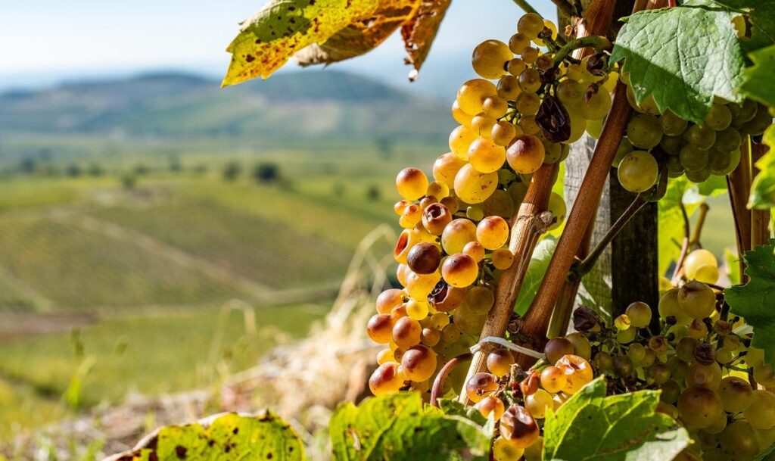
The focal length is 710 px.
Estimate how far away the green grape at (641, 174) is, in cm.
40.2
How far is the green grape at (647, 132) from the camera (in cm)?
39.9
